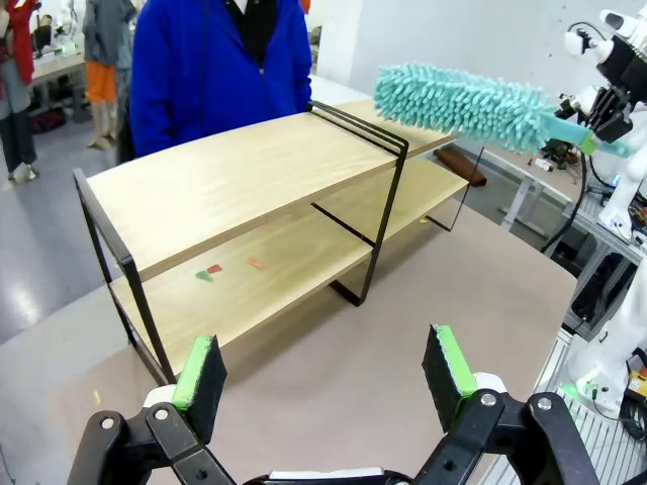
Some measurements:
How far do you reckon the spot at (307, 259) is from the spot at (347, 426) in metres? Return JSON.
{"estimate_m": 0.285}
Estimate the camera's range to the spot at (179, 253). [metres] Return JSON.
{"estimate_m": 0.320}
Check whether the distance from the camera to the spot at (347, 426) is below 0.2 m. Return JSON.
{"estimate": false}
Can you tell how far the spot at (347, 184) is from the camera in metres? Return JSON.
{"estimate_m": 0.457}
